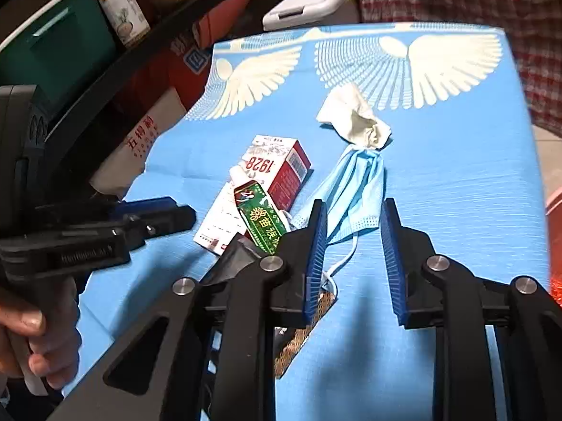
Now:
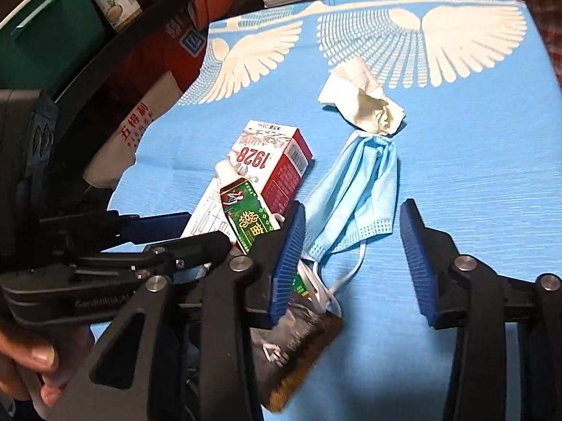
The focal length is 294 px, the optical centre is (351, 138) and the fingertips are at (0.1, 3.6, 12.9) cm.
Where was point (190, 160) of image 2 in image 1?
[199, 170]
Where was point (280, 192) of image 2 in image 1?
[283, 193]
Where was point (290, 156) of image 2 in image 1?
[291, 163]
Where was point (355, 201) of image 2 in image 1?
[348, 202]
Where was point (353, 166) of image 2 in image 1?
[348, 173]
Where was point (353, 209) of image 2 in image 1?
[346, 208]
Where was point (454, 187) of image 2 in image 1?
[432, 190]
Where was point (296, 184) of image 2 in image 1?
[297, 187]
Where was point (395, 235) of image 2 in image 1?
[379, 231]
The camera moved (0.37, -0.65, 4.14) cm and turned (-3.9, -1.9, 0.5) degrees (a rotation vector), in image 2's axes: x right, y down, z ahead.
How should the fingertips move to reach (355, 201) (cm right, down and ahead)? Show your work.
Same point in image 1: (348, 202)
Lens distortion: small
With the camera's turn undone = (348, 202) rotated by (3.9, 1.9, -0.5) degrees = (358, 181)
Disparity in y = 181 − 201 = -20 px
Pixels from centre = 181 − 138 = 43 px
Depth = (focal length × move down − pixels from centre × move ahead) ÷ disparity = (294 × (-0.65) − 43 × 4.14) ÷ (-20) = (-191.1 − 178.02) ÷ (-20) = -369.12 ÷ (-20) = 18.5 cm
Right of the camera = (x − centre x) × depth ÷ focal length = (355 − 351) × 18.5 ÷ 294 = 0.3 cm
Down from the camera = (y − centre y) × depth ÷ focal length = (201 − 138) × 18.5 ÷ 294 = 4.0 cm
Offset = (right, down, depth) − fingertips = (0.3, 4.0, 18.5) − (0.1, 3.6, 12.9) = (0.2, 0.4, 5.6) cm
Would the fingertips close on that exact spot? no
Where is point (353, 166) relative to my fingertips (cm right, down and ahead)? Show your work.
Same point in image 1: (348, 173)
Lens distortion: small
With the camera's turn undone = (348, 173) rotated by (3.9, 1.9, -0.5) degrees = (358, 153)
Disparity in y = 153 − 166 = -13 px
Pixels from centre = 153 − 138 = 15 px
Depth = (focal length × move down − pixels from centre × move ahead) ÷ disparity = (294 × (-0.65) − 15 × 4.14) ÷ (-13) = (-191.1 − 62.1) ÷ (-13) = -253.2 ÷ (-13) = 19.5 cm
Right of the camera = (x − centre x) × depth ÷ focal length = (353 − 351) × 19.5 ÷ 294 = 0.1 cm
Down from the camera = (y − centre y) × depth ÷ focal length = (166 − 138) × 19.5 ÷ 294 = 1.9 cm
Offset = (right, down, depth) − fingertips = (0.1, 1.9, 19.5) − (0.1, 3.6, 12.9) = (0.0, -1.7, 6.6) cm
Would the fingertips close on that exact spot? no
